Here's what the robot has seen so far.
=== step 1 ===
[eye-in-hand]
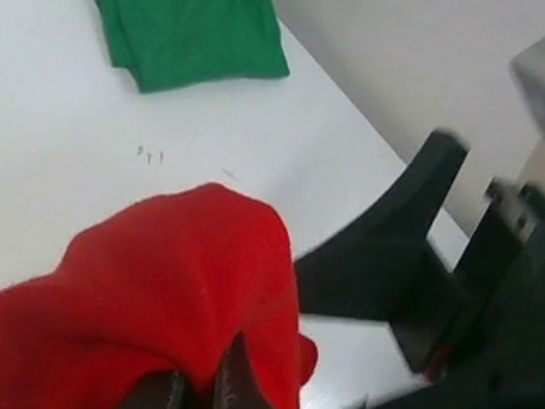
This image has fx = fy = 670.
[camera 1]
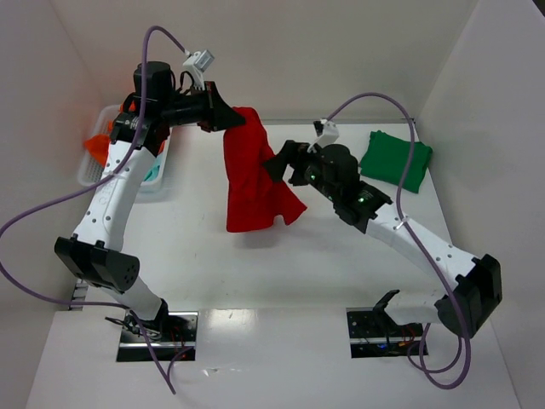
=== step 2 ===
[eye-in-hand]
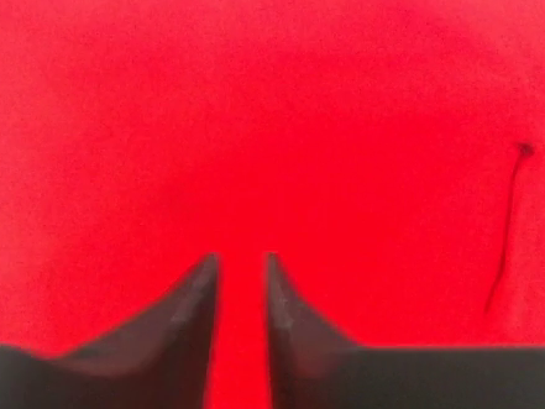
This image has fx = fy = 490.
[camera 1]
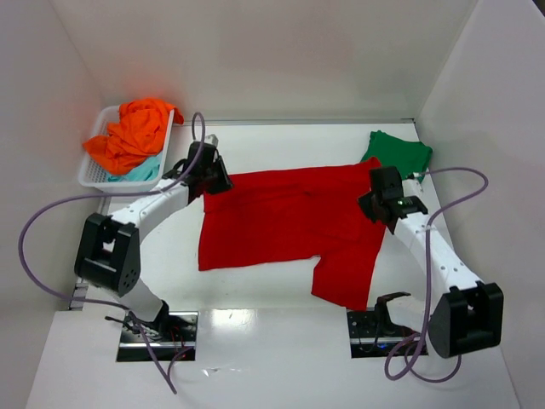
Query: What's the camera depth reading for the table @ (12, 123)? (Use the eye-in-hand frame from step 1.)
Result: approx. 22.8 inches
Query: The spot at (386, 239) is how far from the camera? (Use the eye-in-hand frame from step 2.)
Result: approx. 12.0 inches
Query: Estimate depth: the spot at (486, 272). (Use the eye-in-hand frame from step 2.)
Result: approx. 13.6 inches
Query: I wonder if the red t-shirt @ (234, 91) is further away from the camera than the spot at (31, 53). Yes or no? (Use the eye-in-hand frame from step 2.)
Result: yes
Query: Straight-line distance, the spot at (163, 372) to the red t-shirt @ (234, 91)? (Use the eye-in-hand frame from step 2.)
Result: approx. 7.8 inches
